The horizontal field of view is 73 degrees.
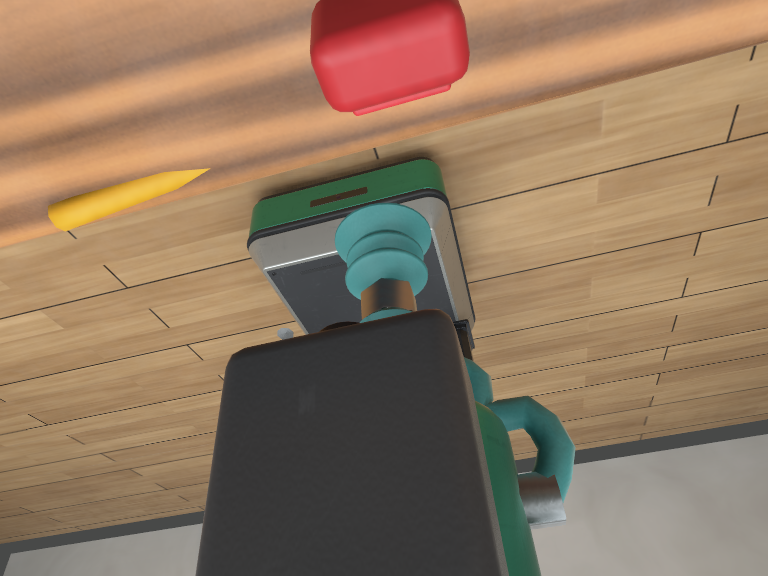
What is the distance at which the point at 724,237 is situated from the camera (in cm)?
158.9

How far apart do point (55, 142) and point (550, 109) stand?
1.122m

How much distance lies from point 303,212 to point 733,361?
1978 millimetres

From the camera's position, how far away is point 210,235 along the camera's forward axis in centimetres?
144.1

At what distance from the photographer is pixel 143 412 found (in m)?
2.190

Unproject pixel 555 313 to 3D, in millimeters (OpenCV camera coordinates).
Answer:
(602, 90, 1837)

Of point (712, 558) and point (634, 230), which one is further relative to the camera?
point (712, 558)

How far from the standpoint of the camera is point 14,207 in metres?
0.337

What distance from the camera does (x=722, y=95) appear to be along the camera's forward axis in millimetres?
1210

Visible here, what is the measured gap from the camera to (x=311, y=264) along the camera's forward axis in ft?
3.904

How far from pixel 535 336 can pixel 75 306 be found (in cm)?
156.2

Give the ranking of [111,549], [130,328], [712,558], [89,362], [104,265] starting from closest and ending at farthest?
[104,265] < [130,328] < [89,362] < [712,558] < [111,549]

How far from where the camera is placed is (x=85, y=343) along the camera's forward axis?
1788 mm

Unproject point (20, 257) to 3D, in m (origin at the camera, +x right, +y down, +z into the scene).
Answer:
(-1.012, -0.085, 1.457)

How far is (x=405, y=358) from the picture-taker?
6.3cm

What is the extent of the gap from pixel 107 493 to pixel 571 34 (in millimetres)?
3304

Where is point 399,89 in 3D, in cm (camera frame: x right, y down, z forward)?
(0.5, -6.7, 17.6)

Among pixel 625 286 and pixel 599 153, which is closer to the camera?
pixel 599 153

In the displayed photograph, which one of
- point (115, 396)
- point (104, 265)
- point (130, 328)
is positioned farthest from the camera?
point (115, 396)

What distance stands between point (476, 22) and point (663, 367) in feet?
7.472

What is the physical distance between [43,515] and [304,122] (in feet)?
12.051

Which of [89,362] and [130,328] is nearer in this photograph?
[130,328]

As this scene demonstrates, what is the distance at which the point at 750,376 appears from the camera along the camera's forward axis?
2.307m
